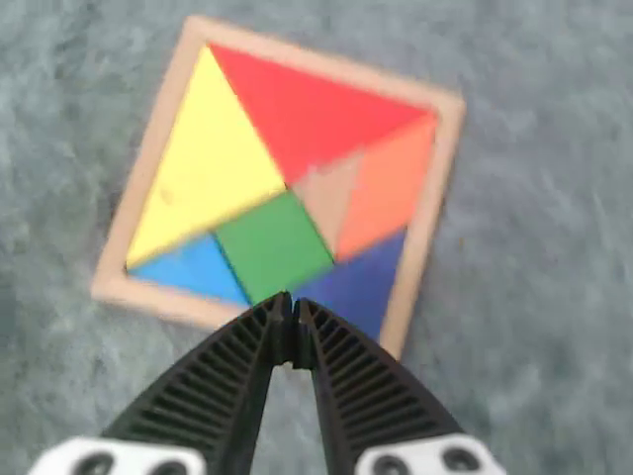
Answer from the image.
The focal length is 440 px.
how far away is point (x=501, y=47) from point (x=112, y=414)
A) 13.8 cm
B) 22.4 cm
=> B
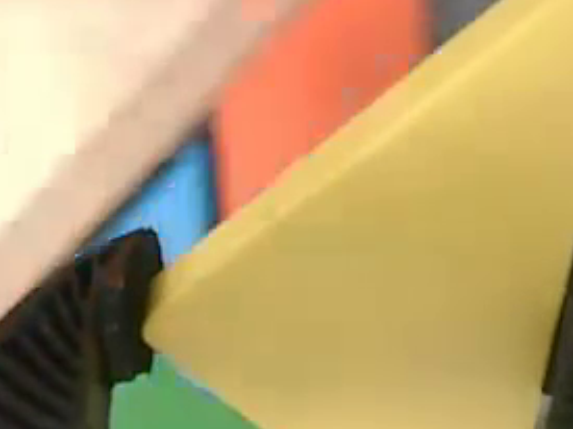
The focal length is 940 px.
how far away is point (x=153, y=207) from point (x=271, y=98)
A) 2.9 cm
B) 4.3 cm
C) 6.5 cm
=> A
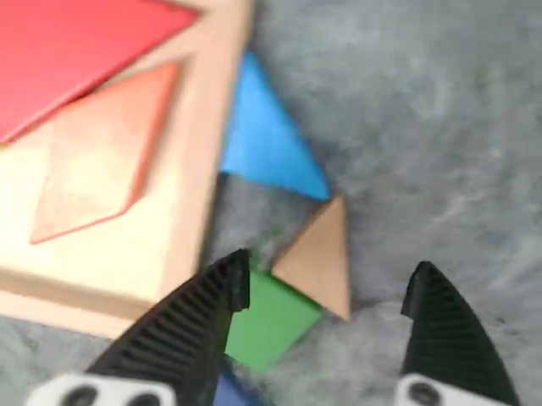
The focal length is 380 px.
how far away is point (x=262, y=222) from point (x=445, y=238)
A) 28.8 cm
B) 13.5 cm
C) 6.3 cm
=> C
